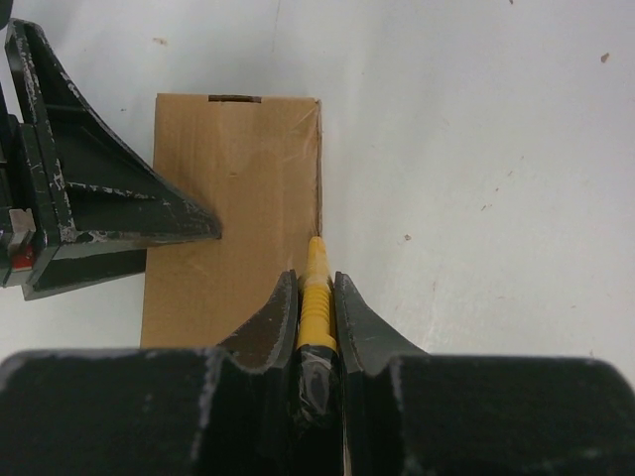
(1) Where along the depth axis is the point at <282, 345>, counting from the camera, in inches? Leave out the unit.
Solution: 3.2
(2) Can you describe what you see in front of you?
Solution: I see a brown cardboard item on a marked white surface, a dark angular mechanical part reaching in from the left, and a yellow and black object between my dark gripper fingers.
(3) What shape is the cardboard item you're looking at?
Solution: Roughly rectangular
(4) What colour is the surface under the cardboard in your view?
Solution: The surface is white or pale grey.
